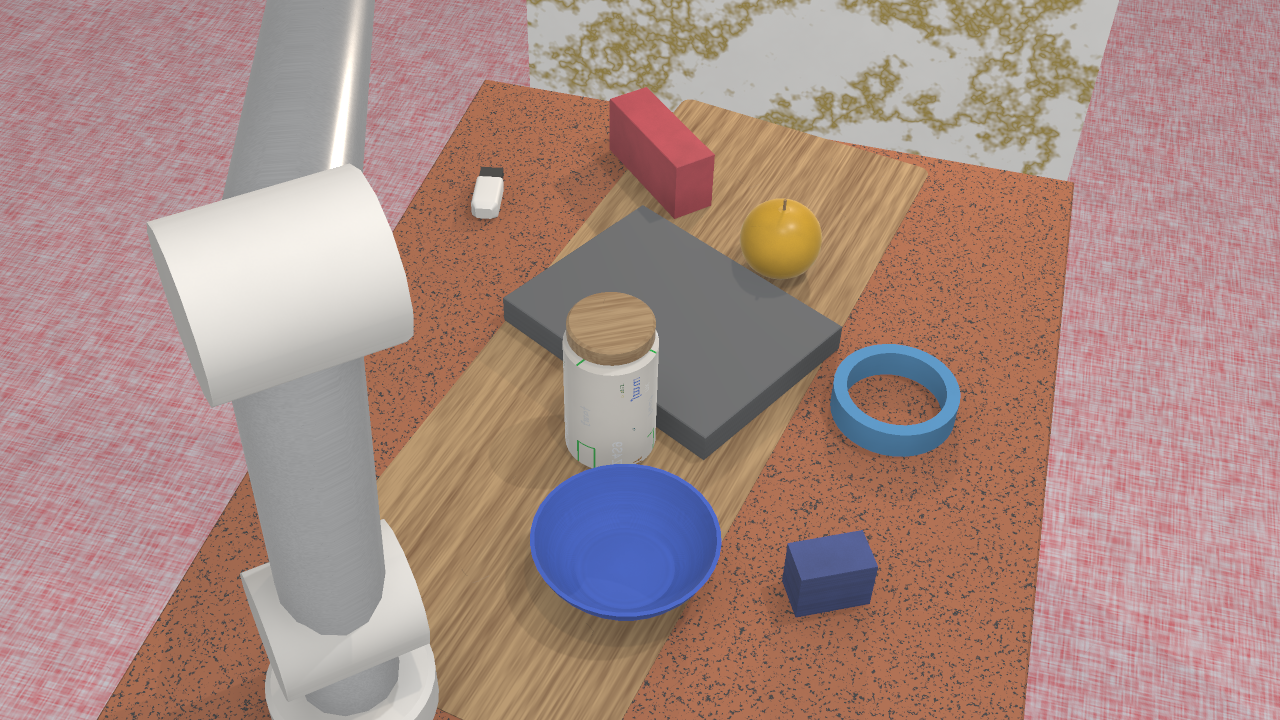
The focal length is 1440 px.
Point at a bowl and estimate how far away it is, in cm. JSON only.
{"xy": [625, 541], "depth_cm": 101.7}
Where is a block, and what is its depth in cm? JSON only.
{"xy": [661, 152], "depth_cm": 124.7}
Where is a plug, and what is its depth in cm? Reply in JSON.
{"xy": [488, 193], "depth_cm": 126.7}
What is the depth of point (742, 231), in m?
1.200
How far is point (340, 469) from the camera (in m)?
0.687
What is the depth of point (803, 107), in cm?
153.7
